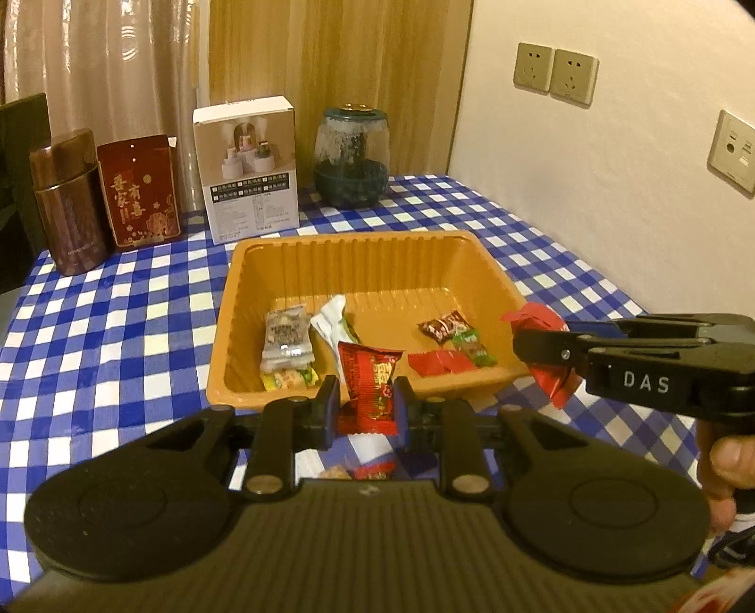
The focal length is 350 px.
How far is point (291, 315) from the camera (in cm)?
33.4
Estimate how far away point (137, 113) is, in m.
0.983
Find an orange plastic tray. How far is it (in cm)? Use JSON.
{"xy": [378, 245], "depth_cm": 38.6}
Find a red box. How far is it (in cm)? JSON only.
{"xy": [139, 189], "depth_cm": 39.2}
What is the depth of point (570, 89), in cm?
43.1
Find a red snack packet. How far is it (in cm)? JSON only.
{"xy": [371, 382], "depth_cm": 15.3}
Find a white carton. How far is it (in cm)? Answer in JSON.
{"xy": [250, 170], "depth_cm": 43.0}
